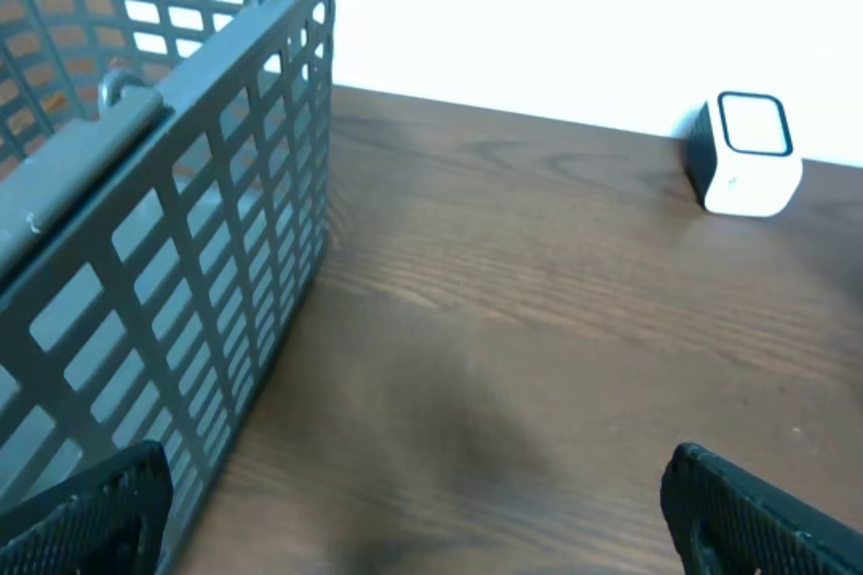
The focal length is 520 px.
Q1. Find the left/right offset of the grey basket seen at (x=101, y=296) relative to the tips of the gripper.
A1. left 9.4 cm

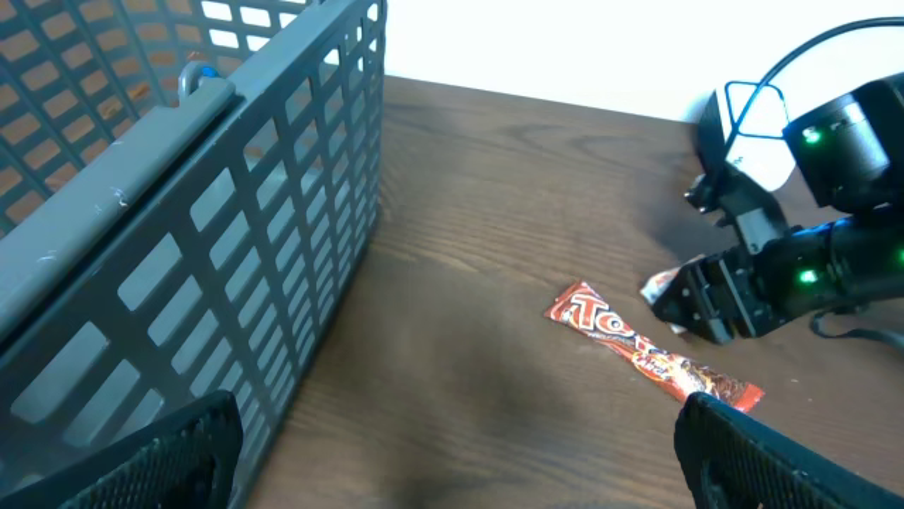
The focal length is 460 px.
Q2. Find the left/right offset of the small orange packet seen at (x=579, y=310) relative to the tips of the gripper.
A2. right 11.3 cm

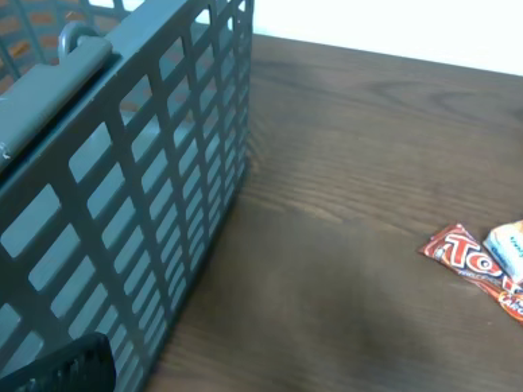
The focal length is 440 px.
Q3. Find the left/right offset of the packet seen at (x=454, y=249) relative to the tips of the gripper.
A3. right 12.8 cm

